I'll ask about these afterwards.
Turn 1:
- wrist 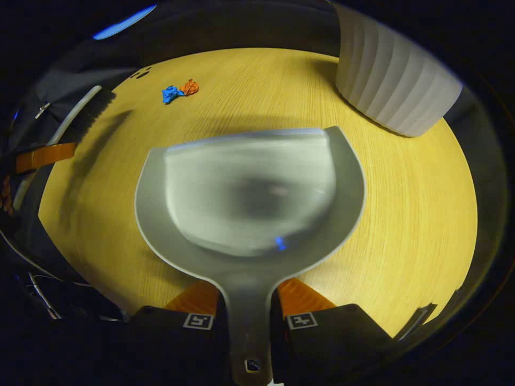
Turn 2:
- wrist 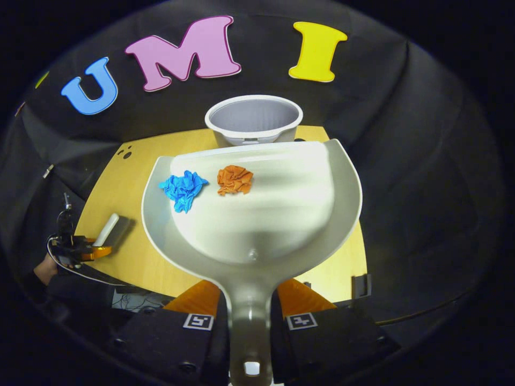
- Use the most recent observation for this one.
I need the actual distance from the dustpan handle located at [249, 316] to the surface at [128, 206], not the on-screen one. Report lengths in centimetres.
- The estimated distance from the surface at [128, 206] to the dustpan handle located at [249, 316] is 49.6 centimetres.
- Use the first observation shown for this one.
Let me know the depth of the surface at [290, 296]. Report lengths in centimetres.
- The depth of the surface at [290, 296] is 9.0 centimetres.
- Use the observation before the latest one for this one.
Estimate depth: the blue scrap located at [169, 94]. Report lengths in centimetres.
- The range from the camera to the blue scrap located at [169, 94] is 20.8 centimetres.
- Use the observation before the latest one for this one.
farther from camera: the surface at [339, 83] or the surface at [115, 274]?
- Of the surface at [339, 83] and the surface at [115, 274], the more distant from the viewpoint is the surface at [339, 83].
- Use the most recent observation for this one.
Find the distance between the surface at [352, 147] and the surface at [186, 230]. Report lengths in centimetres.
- The surface at [352, 147] and the surface at [186, 230] sit about 76.7 centimetres from each other.
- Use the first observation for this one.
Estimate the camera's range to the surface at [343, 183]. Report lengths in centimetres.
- The surface at [343, 183] has a depth from the camera of 13.8 centimetres.
